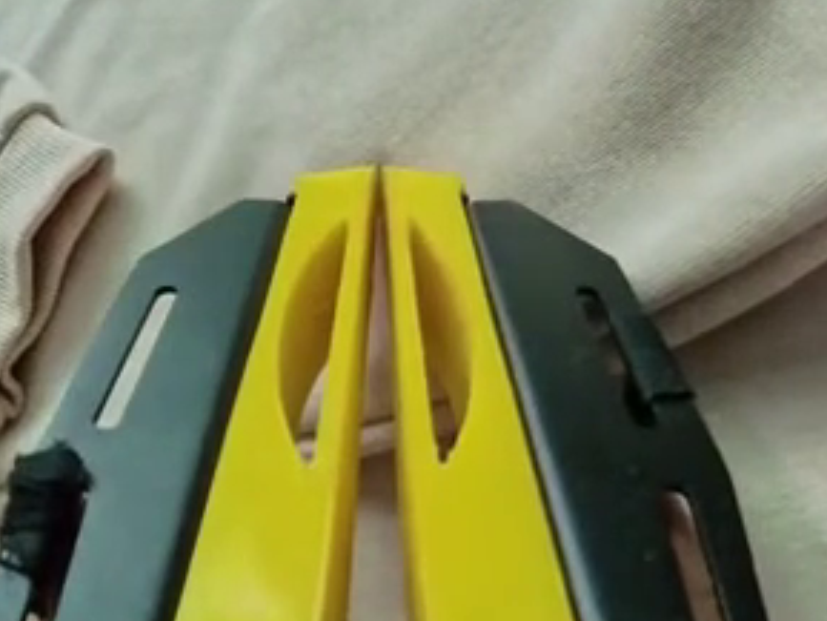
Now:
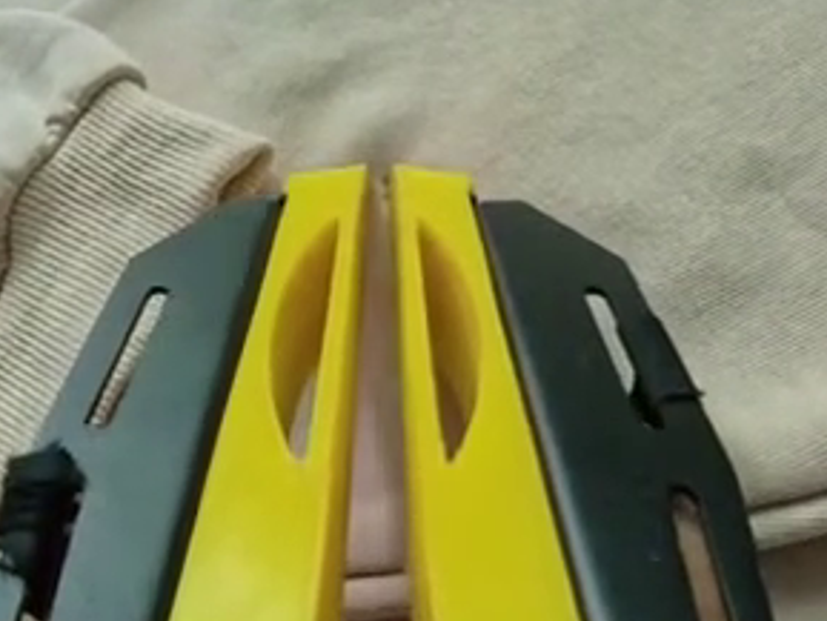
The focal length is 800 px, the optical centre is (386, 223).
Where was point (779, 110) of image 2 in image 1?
[389, 99]
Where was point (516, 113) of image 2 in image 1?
[241, 124]
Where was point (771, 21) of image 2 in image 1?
[400, 26]
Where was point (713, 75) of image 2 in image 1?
[356, 78]
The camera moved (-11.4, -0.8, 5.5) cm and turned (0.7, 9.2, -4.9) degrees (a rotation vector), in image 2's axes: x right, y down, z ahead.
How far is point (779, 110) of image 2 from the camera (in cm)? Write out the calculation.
In image 1: (389, 99)
Lens distortion: too large to triangulate
Depth ≈ 15.8 cm
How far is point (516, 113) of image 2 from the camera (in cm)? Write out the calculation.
In image 1: (241, 124)
Lens distortion: small
Corrected for the turn = (241, 124) rotated by (-0.7, -9.2, 4.9) degrees = (113, 112)
Shift in x = 113 − 516 = -403 px
Pixels from centre = 113 − 386 = -273 px
Depth = (focal length × move right − pixels from centre × move ahead) / shift = (800 × (-11.4) − (-273) × 5.5) / (-403) = (-9120 − (-1501.5)) / (-403) = -7618.5 / (-403) = 18.9 cm
